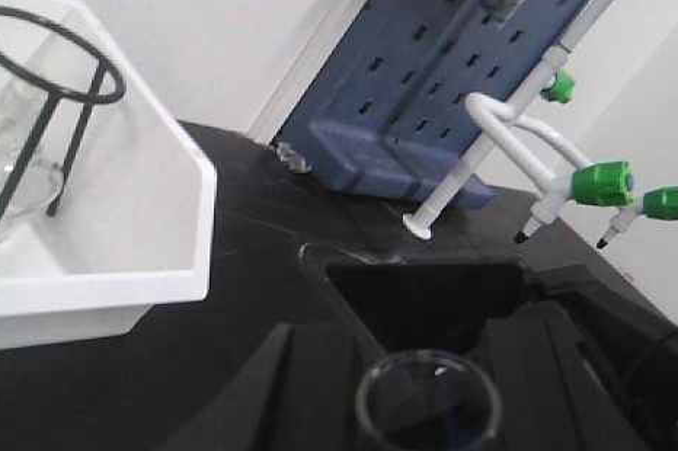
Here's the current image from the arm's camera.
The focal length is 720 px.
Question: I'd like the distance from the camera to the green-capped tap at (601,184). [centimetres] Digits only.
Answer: 63.9

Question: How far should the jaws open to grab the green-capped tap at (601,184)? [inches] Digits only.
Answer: 2.0

